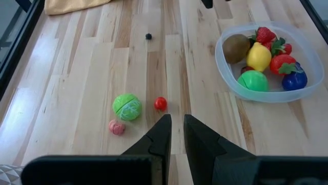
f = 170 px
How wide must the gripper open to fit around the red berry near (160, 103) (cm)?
2.3 cm
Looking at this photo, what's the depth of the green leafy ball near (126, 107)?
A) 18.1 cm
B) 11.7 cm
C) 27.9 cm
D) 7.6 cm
C
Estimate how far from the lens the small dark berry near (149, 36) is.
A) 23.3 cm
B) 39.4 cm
B
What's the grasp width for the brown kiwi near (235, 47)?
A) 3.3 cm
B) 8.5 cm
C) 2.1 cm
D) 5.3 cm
D
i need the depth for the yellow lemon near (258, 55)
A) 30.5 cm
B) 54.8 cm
A
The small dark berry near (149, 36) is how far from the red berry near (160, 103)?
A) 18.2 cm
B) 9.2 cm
A
